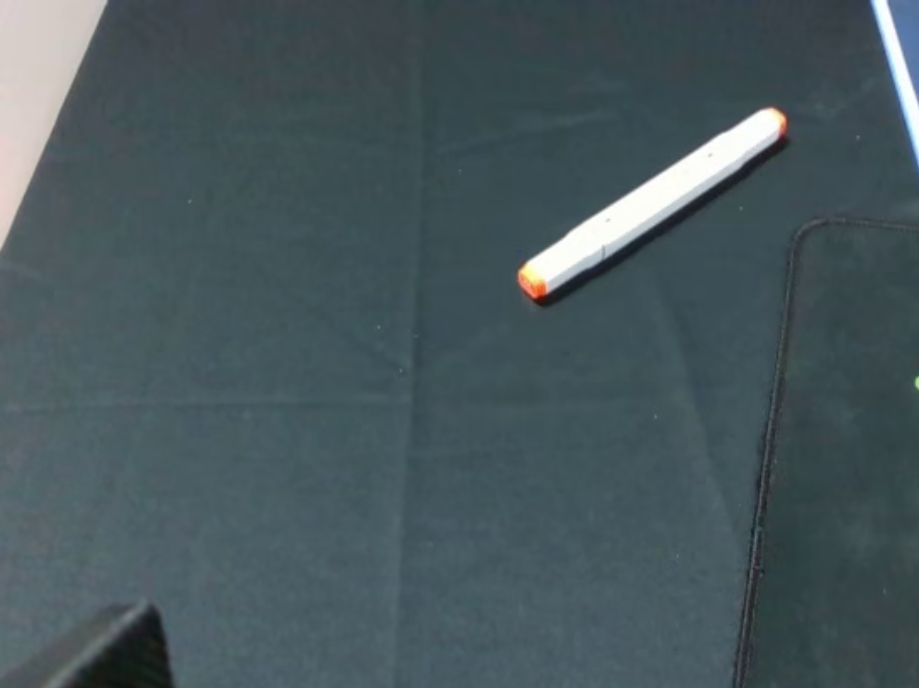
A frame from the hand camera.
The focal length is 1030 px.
How wide do my fingers need to spread to hold the pen? Answer: About 1.9 cm.
How far does the pen lie from the point of view of this shot? Answer: About 44.8 cm.
